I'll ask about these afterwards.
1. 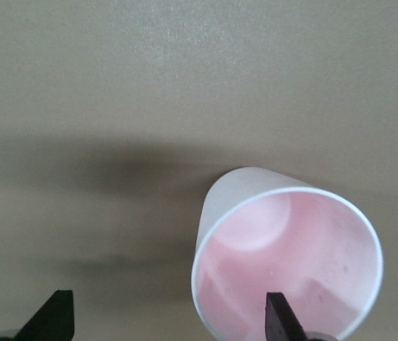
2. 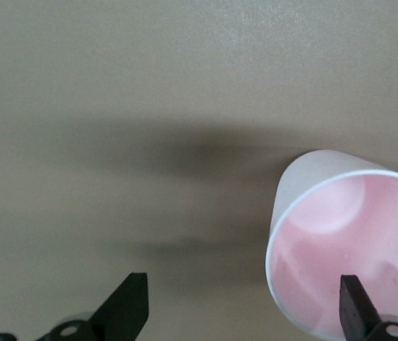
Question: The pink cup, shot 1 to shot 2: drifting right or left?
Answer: Right.

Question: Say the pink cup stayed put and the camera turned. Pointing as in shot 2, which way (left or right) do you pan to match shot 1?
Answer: Right.

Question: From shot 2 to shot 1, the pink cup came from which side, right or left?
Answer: Right.

